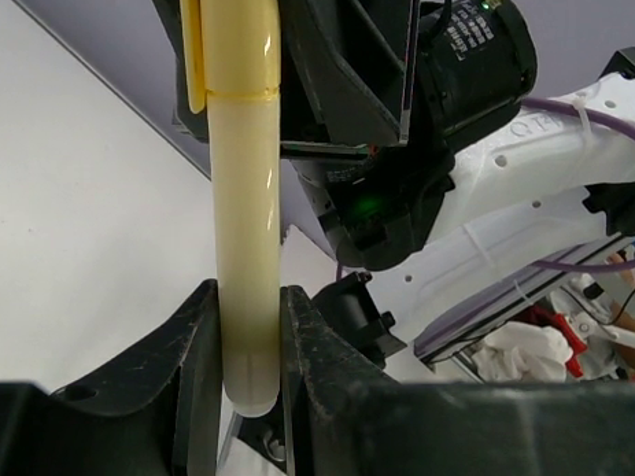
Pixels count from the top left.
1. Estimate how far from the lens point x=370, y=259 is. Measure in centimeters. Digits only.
31.0
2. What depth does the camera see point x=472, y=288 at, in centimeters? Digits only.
46.5
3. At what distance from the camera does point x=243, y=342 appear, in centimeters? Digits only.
12.0
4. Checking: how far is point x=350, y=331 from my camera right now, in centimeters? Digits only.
47.4
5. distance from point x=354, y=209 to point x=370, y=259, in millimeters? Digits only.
35
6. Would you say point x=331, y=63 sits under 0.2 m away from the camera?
yes
